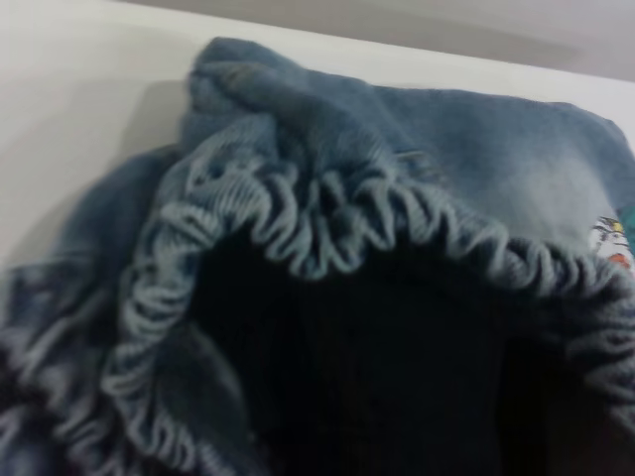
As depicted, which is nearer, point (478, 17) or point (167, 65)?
point (167, 65)

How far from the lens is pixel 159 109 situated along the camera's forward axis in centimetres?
20.4

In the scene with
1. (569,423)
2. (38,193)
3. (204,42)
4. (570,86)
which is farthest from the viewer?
(570,86)

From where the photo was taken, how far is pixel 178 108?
0.695 ft

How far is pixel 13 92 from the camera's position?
17.2 centimetres

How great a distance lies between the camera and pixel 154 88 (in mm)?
206

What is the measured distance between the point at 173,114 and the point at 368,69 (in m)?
0.127

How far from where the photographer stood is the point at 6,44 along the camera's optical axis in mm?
175

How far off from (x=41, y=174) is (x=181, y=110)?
0.192 ft

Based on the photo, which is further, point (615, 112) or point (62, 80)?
point (615, 112)

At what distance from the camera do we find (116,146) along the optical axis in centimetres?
18.8

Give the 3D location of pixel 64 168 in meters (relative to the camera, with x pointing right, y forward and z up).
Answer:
(-0.074, 0.175, 0.022)

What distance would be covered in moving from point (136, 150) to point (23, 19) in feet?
0.161

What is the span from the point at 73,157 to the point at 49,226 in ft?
0.076

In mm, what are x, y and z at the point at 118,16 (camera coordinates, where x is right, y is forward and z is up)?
(-69, 207, 77)

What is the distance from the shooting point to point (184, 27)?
0.225 meters

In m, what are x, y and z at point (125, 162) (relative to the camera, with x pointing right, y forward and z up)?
(-0.061, 0.187, 0.026)

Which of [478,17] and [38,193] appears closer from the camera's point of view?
[38,193]

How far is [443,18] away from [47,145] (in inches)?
16.65

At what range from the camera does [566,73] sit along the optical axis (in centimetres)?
49.8

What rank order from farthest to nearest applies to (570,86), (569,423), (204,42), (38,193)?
(570,86) → (204,42) → (38,193) → (569,423)

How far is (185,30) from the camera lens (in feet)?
0.738
